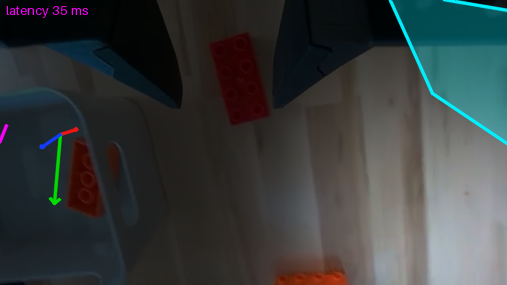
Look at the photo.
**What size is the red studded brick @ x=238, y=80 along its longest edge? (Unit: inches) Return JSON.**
{"estimate_in": 2.5}

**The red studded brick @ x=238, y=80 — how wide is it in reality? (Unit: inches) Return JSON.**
{"estimate_in": 1.2}

